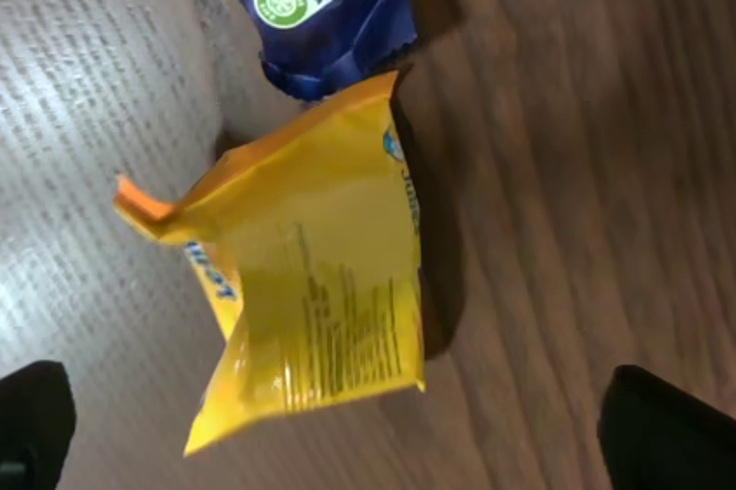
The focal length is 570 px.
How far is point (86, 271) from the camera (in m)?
0.15
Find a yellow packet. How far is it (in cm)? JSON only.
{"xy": [294, 223], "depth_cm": 11.1}
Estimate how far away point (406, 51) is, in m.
0.13
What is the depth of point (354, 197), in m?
0.12
